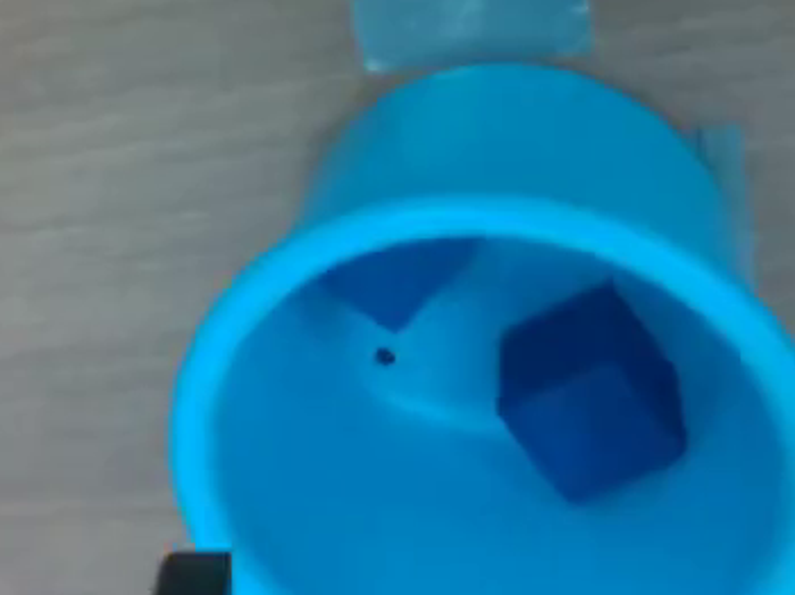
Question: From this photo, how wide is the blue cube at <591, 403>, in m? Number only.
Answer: 0.032

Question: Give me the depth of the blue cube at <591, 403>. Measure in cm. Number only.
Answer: 25.3

